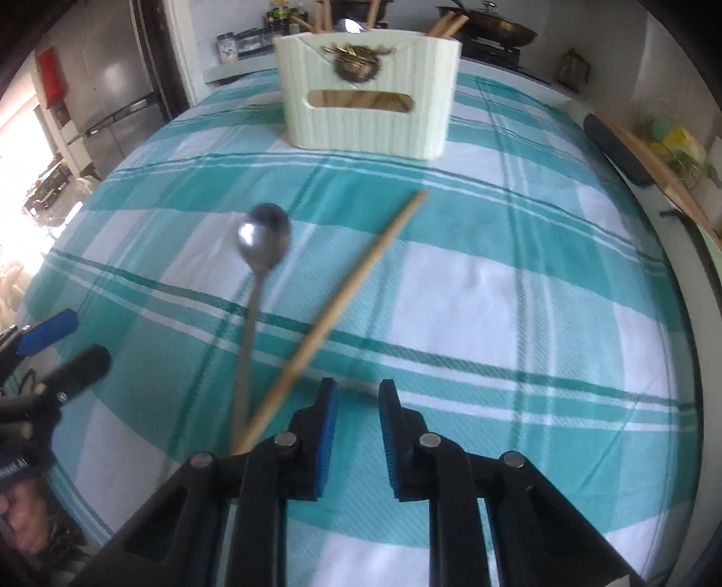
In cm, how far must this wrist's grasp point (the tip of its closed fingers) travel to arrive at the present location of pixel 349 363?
1.4

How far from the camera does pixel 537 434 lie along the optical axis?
11.3 cm

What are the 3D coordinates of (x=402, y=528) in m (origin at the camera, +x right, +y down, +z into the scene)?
(0.021, 0.097, 0.096)

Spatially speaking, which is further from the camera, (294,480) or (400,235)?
(400,235)

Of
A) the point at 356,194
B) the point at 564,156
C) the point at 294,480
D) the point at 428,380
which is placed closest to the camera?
the point at 294,480

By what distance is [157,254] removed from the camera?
0.590 feet

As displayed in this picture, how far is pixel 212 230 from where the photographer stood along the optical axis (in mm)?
188

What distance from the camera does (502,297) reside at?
0.506 ft

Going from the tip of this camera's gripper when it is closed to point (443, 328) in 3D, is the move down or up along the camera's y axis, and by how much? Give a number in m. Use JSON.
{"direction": "up", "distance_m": 0.028}

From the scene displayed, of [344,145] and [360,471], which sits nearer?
[360,471]

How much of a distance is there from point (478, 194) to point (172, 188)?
0.30 m

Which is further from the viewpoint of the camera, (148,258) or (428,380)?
(148,258)

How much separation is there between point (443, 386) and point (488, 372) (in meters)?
0.03

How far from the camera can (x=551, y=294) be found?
15.4 centimetres

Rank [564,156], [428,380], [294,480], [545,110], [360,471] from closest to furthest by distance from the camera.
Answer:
1. [294,480]
2. [360,471]
3. [428,380]
4. [564,156]
5. [545,110]

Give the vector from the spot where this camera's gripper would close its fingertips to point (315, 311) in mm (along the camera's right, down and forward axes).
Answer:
(-24, -37, 22)

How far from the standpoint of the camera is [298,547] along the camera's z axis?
91mm

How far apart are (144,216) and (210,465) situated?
0.884 feet

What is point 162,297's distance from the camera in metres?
0.16

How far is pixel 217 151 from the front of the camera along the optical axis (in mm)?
260

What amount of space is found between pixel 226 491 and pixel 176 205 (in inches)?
9.99

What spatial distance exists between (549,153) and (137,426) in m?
0.50

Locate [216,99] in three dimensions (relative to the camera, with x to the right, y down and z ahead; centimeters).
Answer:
(-30.2, -46.0, 40.9)

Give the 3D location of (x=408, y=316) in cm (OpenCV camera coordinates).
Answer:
(2.8, 0.2, 14.9)

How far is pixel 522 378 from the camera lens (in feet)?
0.42

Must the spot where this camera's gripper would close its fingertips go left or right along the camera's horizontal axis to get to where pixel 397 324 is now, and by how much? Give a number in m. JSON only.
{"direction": "right", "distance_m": 0.021}

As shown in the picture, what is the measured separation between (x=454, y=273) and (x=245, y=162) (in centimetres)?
22.8
